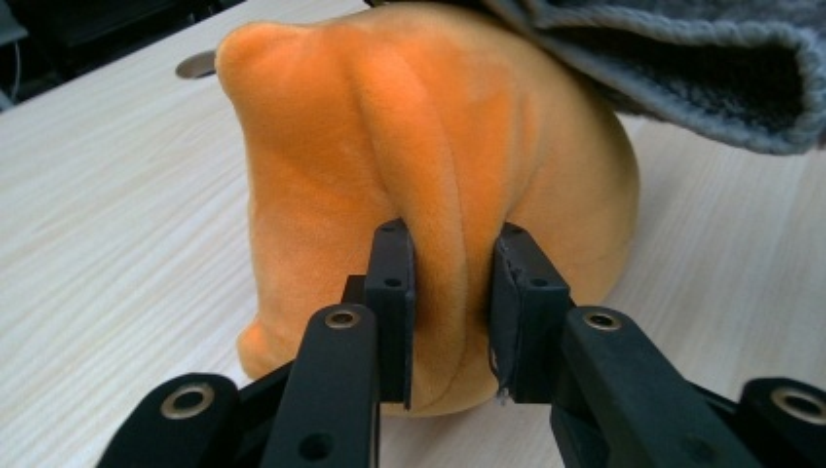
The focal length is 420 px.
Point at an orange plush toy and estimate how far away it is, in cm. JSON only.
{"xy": [439, 166], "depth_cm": 10.3}
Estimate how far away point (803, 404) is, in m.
0.057
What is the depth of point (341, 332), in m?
0.067
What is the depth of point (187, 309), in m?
0.197
